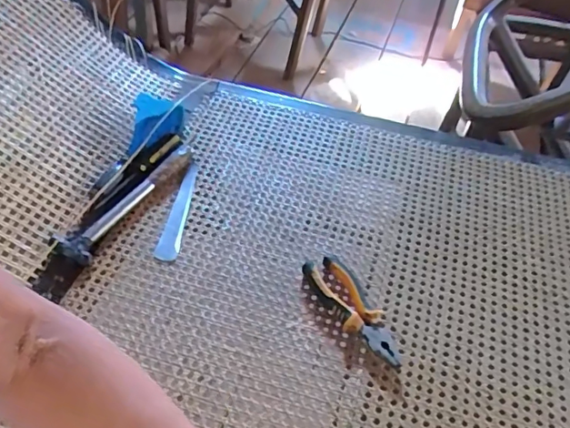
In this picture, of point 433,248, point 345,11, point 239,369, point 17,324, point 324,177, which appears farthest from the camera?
point 345,11

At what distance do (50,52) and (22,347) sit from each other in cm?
63.6

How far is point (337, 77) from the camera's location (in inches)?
96.10

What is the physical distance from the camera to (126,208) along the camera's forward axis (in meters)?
0.698

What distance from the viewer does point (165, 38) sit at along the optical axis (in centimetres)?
244.8

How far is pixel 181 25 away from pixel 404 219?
6.863ft

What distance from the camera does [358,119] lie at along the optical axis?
0.895 metres

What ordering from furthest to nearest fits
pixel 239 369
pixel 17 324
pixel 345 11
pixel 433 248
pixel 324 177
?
pixel 345 11, pixel 324 177, pixel 433 248, pixel 239 369, pixel 17 324

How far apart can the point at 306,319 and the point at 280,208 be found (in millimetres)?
183

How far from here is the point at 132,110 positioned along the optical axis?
790 millimetres

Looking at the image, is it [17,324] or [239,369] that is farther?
[239,369]

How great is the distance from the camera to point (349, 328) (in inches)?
23.31

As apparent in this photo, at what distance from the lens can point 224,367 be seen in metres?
0.563

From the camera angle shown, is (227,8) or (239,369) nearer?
(239,369)

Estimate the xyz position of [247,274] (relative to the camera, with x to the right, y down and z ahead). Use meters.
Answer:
(-0.047, 0.076, 0.651)

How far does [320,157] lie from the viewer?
0.819 meters

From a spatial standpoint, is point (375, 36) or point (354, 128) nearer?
point (354, 128)

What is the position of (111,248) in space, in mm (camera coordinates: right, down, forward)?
(-220, 43, 656)

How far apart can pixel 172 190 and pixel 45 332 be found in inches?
15.87

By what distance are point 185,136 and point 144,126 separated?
0.064 meters

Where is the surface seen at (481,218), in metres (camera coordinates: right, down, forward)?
(0.281, 0.006, 0.739)

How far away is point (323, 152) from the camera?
824mm

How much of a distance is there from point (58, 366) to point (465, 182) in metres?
0.634
